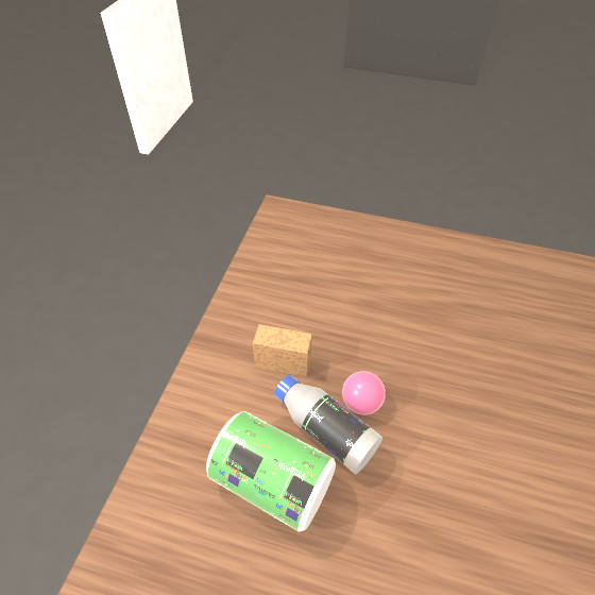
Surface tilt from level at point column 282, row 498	46 deg
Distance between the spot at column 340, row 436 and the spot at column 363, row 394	6 cm
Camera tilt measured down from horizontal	50 deg
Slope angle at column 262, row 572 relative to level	0 deg
